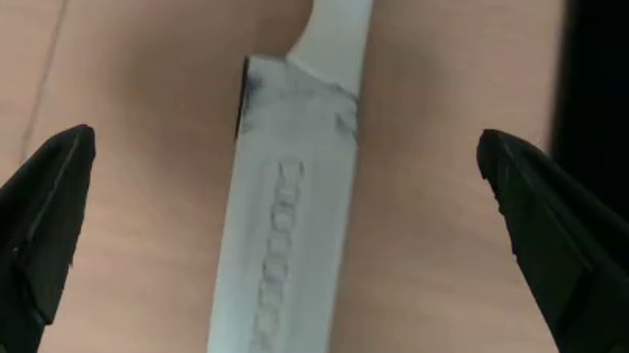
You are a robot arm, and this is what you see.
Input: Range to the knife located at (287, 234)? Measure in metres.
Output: 0.182
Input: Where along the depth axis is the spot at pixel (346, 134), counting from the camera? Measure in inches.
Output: 7.4
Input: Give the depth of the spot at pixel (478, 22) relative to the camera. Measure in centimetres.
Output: 21.9
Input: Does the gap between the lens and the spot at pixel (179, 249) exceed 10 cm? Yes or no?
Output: Yes
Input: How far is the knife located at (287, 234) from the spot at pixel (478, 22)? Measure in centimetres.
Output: 12.0
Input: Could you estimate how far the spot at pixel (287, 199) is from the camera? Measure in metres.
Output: 0.184
